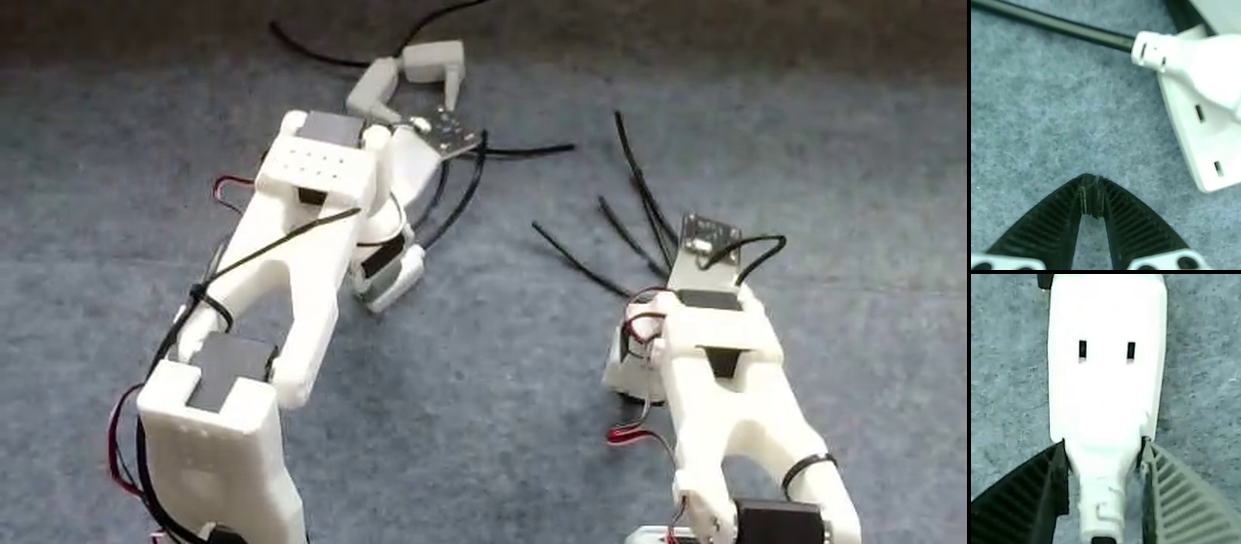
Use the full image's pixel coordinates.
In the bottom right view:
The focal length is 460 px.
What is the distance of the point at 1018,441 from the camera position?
0.563ft

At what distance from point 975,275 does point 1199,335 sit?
0.07 meters

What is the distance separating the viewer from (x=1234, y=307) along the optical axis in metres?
0.14

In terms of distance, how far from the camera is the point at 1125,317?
133 millimetres

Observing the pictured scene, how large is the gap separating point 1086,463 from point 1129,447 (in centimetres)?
1.4

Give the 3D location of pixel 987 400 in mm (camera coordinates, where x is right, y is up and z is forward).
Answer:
(-42, 3, 163)

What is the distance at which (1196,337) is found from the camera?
0.14 m

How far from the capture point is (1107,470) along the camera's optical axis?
0.12 meters

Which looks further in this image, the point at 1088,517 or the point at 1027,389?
the point at 1027,389

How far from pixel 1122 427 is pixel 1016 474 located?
1.37 inches

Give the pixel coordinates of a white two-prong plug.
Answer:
[1102, 500]

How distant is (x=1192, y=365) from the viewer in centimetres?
14.9

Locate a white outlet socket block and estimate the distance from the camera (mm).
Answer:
(1108, 341), 135 mm

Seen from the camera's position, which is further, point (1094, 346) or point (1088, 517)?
point (1094, 346)

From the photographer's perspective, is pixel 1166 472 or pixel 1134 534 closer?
pixel 1166 472

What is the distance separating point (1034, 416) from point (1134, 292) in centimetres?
6.1

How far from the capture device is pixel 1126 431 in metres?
0.13

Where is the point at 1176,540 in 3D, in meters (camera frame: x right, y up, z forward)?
(0.014, -0.027, 0.095)

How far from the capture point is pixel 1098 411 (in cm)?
13.7
